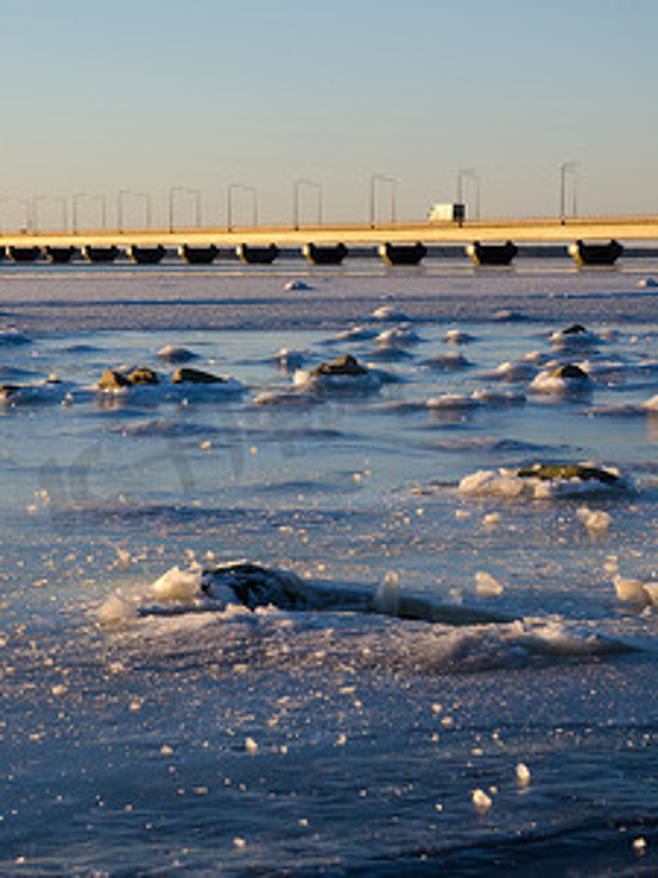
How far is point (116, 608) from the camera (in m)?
6.79
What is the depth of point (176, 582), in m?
7.08
